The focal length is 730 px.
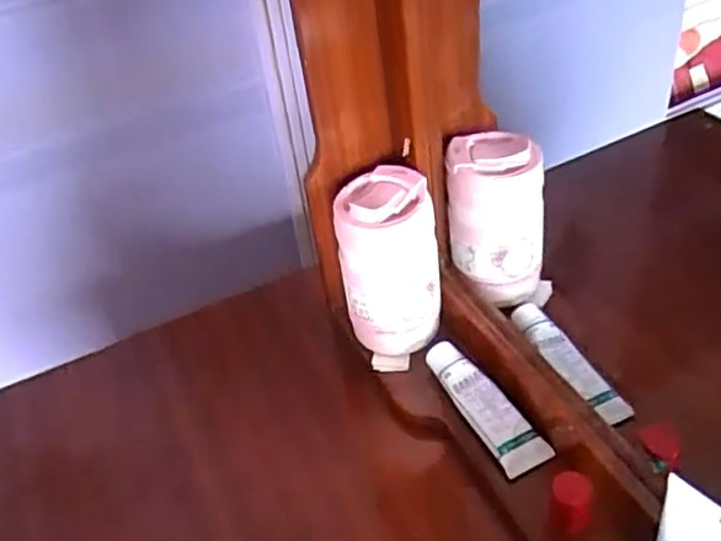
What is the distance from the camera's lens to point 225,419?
62.5cm

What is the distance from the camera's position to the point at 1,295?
2.966ft

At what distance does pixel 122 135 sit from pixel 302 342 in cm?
33.9

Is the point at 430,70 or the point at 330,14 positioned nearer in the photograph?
the point at 330,14

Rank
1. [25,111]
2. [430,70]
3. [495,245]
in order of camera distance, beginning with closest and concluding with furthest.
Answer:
[495,245] < [25,111] < [430,70]

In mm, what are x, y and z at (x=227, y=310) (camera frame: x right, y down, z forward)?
(-130, 39, 709)

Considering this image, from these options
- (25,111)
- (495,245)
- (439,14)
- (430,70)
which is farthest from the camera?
(430,70)

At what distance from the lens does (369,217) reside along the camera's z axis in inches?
22.23

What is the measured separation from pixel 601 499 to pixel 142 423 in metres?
0.380

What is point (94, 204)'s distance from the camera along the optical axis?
0.861m

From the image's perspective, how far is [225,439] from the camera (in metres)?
0.613

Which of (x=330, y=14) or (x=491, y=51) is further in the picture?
(x=491, y=51)

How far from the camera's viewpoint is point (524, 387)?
593 millimetres

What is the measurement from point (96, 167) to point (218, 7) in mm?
231

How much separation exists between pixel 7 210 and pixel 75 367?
0.272 meters

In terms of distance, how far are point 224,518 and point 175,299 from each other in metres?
0.425

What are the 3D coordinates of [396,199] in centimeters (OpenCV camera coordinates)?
(2.8, -5.5, 57.2)

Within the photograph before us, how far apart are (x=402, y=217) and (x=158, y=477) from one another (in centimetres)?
29.4

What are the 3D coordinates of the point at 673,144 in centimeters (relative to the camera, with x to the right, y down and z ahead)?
(37.9, -15.3, 88.3)

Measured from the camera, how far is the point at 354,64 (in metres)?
0.941

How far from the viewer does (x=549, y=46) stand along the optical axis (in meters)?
1.025

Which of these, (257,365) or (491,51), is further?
(491,51)

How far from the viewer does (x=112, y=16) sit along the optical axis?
0.730 metres
